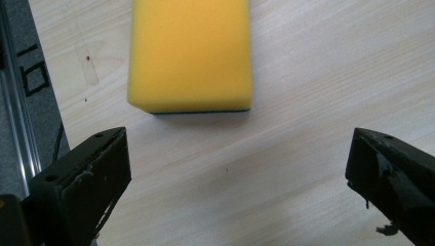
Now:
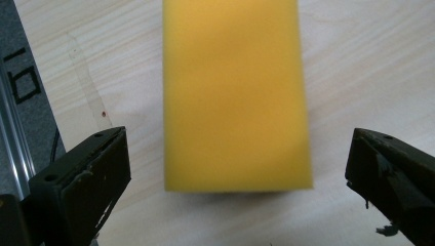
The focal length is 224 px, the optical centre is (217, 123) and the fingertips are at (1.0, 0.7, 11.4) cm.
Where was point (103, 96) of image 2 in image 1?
[88, 44]
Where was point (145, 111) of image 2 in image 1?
[122, 54]
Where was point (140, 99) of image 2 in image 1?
[119, 45]
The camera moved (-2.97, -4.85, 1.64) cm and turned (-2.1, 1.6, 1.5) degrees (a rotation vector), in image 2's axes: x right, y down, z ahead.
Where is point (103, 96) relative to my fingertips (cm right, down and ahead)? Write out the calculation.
Same point in image 1: (88, 44)
Lens distortion: small
Corrected for the turn = (88, 44) rotated by (2.1, -1.6, -1.5) degrees = (75, 37)
Parallax in y = 37 - 96 = -59 px
Pixels from centre = 37 - 123 = -86 px
Depth = (focal length · move down - pixels from centre · move ahead) / parallax = (224 · (-4.85) - (-86) · 1.64) / (-59) = (-1086.4 - (-141.04)) / (-59) = -945.36 / (-59) = 16.0 cm
Right of the camera = (x - centre x) · depth / focal length = (103 - 217) · 16.0 / 224 = -8.1 cm
Down from the camera = (y - centre y) · depth / focal length = (96 - 123) · 16.0 / 224 = -1.9 cm
From the fingertips = (right, down, depth) - fingertips = (-8.1, -1.9, 16.0) - (1.0, 0.7, 11.4) = (-9.1, -2.6, 4.6) cm
Would closing now pinch that exact spot? no
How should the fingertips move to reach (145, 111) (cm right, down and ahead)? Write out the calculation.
Same point in image 1: (122, 54)
Lens distortion: small
Corrected for the turn = (122, 54) rotated by (2.1, -1.6, -1.5) degrees = (111, 47)
Parallax in y = 47 - 111 = -64 px
Pixels from centre = 47 - 123 = -76 px
Depth = (focal length · move down - pixels from centre · move ahead) / parallax = (224 · (-4.85) - (-76) · 1.64) / (-64) = (-1086.4 - (-124.64)) / (-64) = -961.76 / (-64) = 15.0 cm
Right of the camera = (x - centre x) · depth / focal length = (145 - 217) · 15.0 / 224 = -4.8 cm
Down from the camera = (y - centre y) · depth / focal length = (111 - 123) · 15.0 / 224 = -0.8 cm
From the fingertips = (right, down, depth) - fingertips = (-4.8, -0.8, 15.0) - (1.0, 0.7, 11.4) = (-5.8, -1.5, 3.6) cm
Would closing now pinch that exact spot? no
